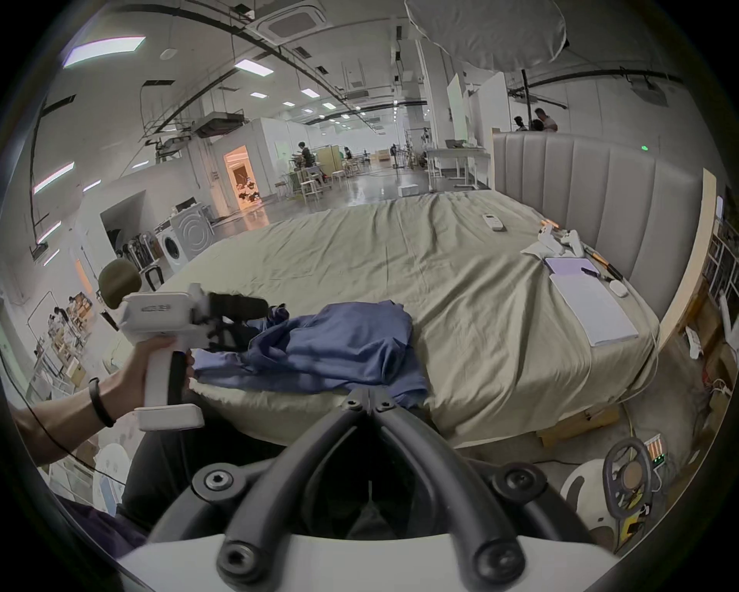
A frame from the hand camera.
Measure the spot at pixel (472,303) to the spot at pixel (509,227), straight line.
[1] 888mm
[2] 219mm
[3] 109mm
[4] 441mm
[4]

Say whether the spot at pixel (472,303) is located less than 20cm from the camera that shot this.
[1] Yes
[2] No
[2]

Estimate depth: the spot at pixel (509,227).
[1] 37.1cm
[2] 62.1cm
[2]

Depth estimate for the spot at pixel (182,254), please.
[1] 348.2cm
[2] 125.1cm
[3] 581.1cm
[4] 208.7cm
[4]

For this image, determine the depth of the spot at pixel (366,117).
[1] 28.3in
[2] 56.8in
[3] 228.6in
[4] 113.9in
[3]

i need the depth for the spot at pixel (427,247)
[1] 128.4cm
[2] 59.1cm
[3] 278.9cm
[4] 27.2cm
[2]

